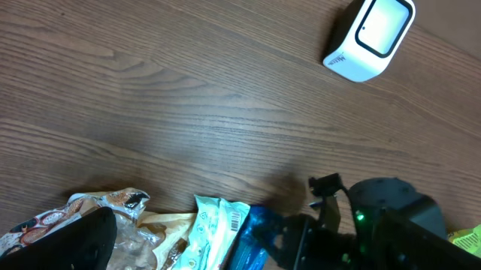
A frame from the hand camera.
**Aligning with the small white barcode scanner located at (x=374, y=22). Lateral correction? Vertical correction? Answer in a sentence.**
Adjust 20.1 cm right and 6.6 cm up.

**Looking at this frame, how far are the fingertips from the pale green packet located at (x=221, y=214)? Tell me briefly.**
roughly 23.9 cm

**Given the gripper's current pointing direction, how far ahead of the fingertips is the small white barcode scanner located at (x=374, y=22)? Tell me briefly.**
Around 33.2 cm forward.

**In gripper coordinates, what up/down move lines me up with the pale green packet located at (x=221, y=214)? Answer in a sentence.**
You'd move 16.3 cm down.

